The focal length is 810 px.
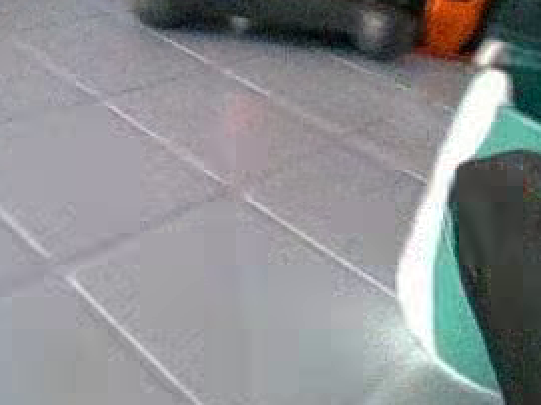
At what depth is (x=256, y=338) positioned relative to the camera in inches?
10.44

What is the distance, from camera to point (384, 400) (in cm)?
25.6

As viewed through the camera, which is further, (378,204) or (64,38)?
(64,38)

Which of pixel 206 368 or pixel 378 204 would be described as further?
pixel 378 204

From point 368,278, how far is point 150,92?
0.173 meters

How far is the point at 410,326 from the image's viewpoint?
294 millimetres

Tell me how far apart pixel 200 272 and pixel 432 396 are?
0.086 m

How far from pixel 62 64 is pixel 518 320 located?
1.257ft

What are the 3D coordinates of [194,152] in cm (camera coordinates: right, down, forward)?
(-3.6, -2.3, 37.3)

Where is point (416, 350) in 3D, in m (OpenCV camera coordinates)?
(0.047, 0.049, 0.282)

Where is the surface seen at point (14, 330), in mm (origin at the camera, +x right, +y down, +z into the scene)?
(-77, 39, 236)

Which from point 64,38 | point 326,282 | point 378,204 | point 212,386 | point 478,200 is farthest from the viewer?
point 64,38

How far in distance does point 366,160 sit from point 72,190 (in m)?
0.159

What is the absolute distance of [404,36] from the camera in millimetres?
563

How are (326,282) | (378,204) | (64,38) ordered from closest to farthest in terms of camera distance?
1. (326,282)
2. (378,204)
3. (64,38)

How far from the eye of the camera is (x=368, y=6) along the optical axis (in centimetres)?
55.5

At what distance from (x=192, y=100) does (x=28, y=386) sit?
0.782ft

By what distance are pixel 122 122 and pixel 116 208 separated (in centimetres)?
8.3

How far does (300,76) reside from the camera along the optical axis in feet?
1.653

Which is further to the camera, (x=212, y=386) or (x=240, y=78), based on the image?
(x=240, y=78)

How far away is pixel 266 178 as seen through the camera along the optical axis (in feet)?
1.208

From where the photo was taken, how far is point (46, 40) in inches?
18.35

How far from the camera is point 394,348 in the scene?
0.280 m
